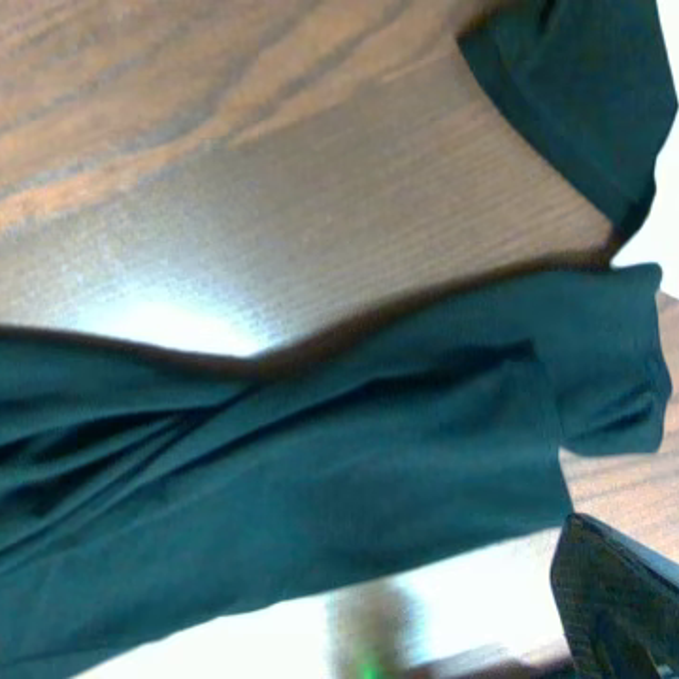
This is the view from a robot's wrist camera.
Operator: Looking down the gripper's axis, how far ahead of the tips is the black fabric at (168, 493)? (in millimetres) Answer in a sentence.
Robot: The gripper's remaining advance to be level with the black fabric at (168, 493) is 193 mm.
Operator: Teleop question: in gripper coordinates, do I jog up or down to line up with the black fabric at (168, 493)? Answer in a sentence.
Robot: To aim directly at the black fabric at (168, 493), the end effector must shift, in its own frame, down.
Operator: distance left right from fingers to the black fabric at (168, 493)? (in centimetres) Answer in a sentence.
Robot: The arm's lateral step to align the jaws with the black fabric at (168, 493) is 4.7 cm to the left.
